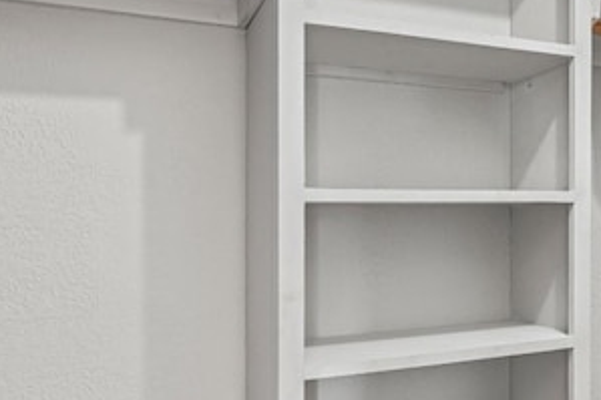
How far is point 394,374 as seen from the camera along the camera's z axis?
1.53 metres

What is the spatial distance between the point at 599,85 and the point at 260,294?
47.0 inches

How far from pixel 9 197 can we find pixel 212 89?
467 millimetres

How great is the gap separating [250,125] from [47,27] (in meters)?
0.44

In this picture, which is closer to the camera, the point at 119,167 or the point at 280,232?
the point at 280,232

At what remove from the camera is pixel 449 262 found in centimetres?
158

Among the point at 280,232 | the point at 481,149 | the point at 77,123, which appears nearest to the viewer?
the point at 280,232

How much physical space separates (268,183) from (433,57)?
497 mm

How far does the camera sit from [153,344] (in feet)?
4.47

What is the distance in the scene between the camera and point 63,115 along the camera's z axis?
134cm

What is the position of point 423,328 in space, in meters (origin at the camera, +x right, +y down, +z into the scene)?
(0.31, 0.33, 1.54)

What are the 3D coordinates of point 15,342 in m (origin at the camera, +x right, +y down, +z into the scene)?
(-0.56, 0.29, 1.29)

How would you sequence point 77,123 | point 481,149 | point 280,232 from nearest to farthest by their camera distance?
point 280,232
point 77,123
point 481,149

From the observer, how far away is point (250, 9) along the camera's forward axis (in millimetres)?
1351

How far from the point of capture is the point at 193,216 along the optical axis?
1.40 m

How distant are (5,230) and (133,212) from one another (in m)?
0.24

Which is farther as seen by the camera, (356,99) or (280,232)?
(356,99)

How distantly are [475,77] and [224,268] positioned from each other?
0.79 meters

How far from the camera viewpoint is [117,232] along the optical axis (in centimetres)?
136

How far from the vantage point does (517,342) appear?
1291mm

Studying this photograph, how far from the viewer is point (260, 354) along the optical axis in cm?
127

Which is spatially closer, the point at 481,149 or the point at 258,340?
the point at 258,340

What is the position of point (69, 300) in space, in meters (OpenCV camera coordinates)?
(-0.47, 0.21, 1.32)
